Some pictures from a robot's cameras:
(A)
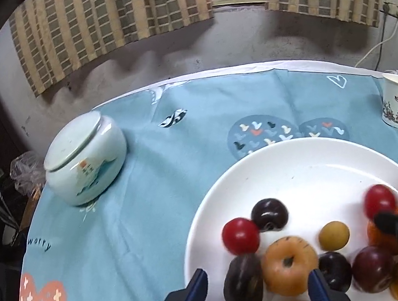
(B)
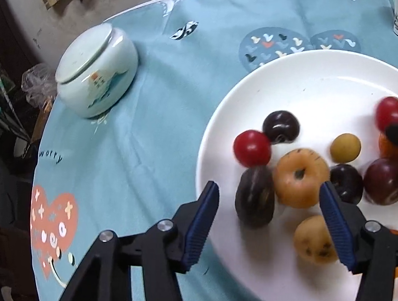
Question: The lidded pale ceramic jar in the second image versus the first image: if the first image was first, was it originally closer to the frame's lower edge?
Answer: yes

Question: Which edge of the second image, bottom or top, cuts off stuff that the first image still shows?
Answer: top

